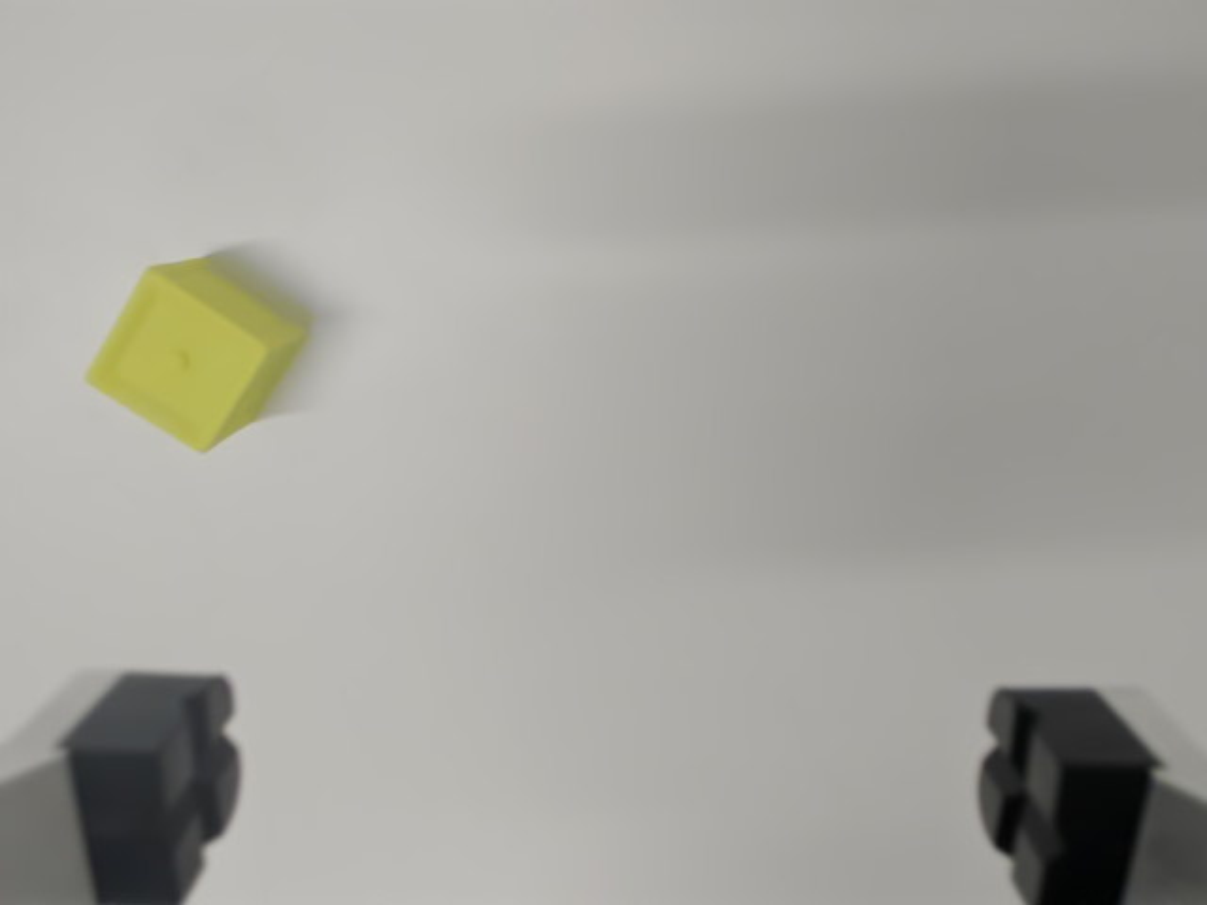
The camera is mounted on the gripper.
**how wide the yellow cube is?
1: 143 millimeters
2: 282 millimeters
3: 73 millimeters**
3: 73 millimeters

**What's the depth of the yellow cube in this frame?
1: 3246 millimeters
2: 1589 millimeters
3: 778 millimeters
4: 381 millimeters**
4: 381 millimeters

